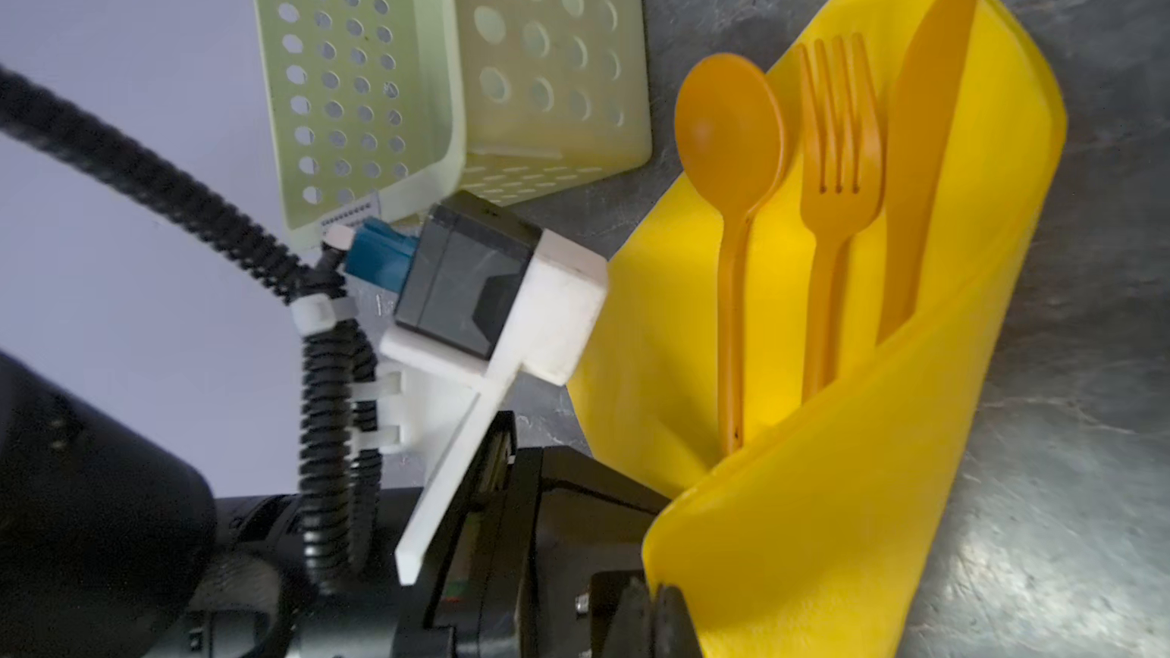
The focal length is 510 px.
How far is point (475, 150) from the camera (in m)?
0.145
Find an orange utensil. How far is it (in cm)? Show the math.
Position in the image: (841, 116)
Edge pixels: (802, 217), (876, 216)
Span in the image = √((876 - 802)² + (217 - 216)²) = 74 px
Physical span ≈ 2.0 cm
Distance = focal length · physical span / span in the image = 510 · 2.0 / 74 = 13.8 cm
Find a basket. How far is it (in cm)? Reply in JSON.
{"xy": [452, 8], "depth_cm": 14.4}
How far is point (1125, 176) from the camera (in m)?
0.107
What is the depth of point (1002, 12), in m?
0.117
